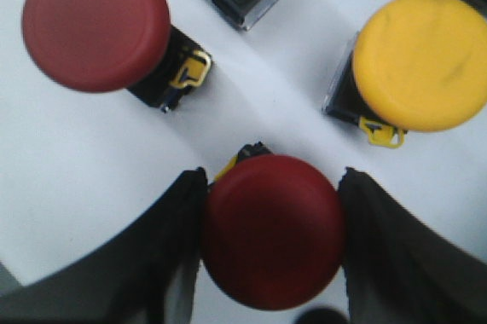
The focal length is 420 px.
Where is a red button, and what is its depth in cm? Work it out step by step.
Position in the image: (97, 20)
Endpoints: (22, 23), (169, 23)
Size in pixels = 169 - 22 = 147 px
Real size ~ 3.8 cm
Depth = focal length * real size / size in pixels = 420 * 3.8 / 147 = 10.9 cm
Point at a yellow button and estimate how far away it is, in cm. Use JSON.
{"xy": [425, 58], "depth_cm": 11.0}
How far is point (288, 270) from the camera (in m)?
0.10
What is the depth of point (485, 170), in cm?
18.3
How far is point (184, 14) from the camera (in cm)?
18.7
